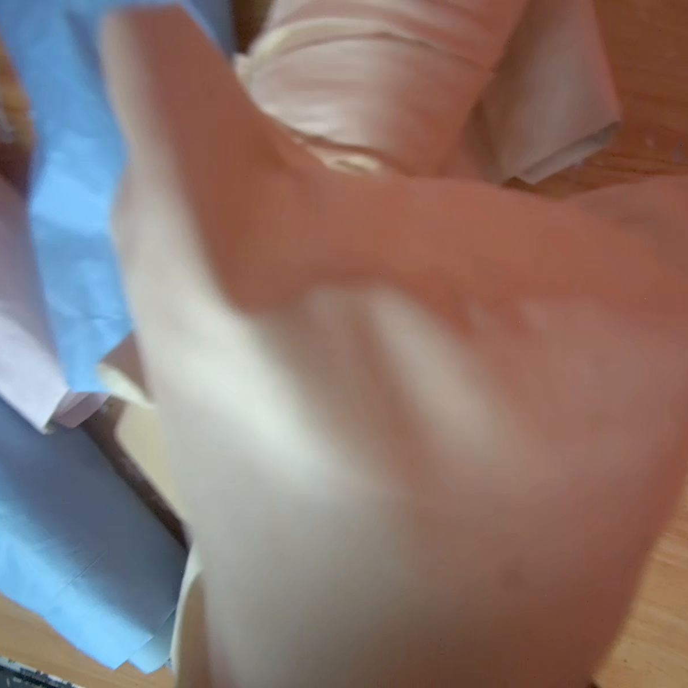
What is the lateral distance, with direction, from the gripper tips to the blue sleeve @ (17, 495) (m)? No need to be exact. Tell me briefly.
I'd say 0.16 m left.
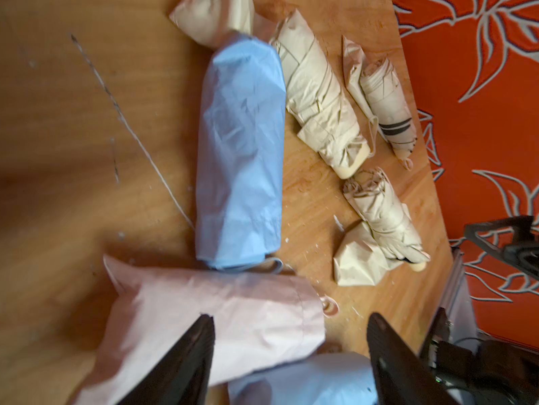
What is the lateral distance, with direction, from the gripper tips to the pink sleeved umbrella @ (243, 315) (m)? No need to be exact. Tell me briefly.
I'd say 0.03 m left.
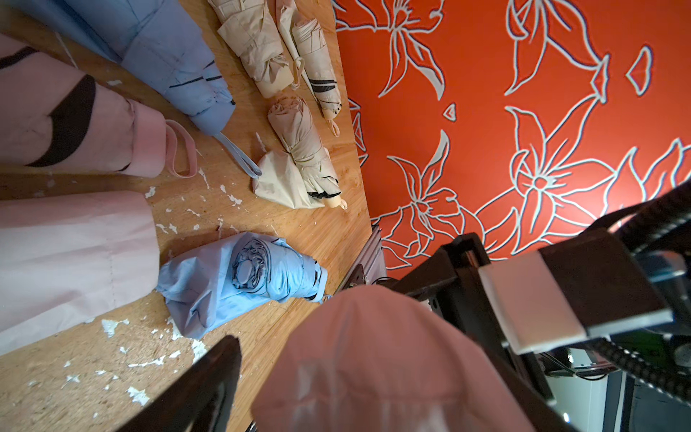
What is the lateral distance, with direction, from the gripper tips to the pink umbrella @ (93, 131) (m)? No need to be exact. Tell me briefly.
I'd say 0.16 m left.
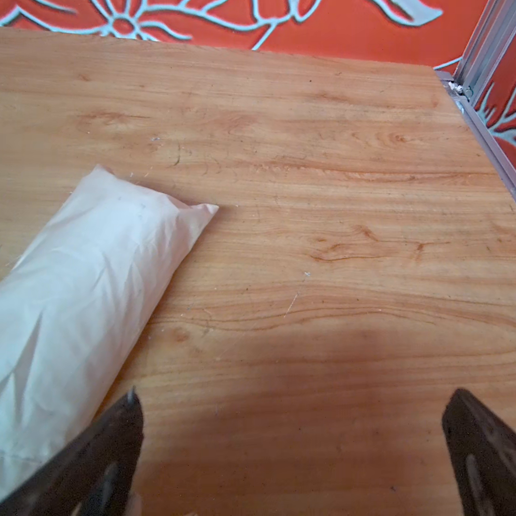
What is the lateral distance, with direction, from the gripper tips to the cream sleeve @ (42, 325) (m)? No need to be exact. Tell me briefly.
I'd say 0.10 m left.
